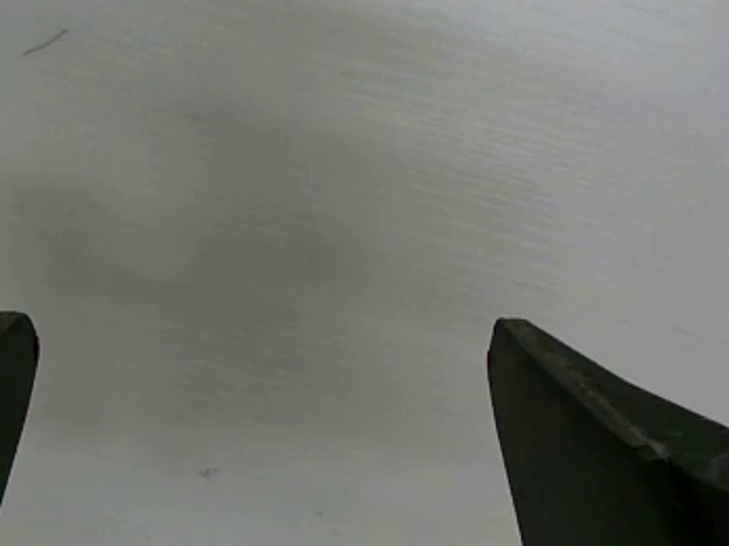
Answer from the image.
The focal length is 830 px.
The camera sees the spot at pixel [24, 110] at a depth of 195 mm.
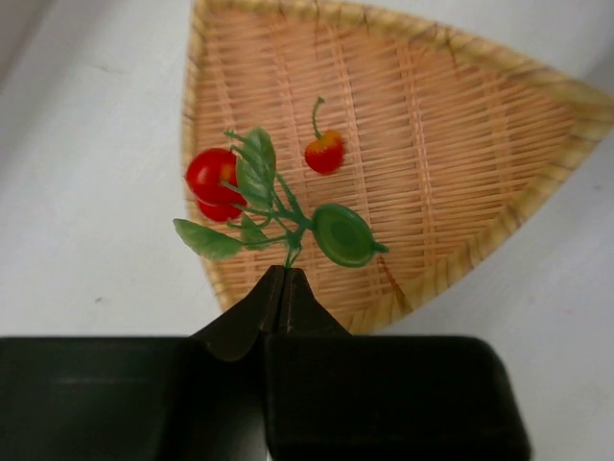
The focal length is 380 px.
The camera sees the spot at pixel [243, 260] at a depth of 244 mm.
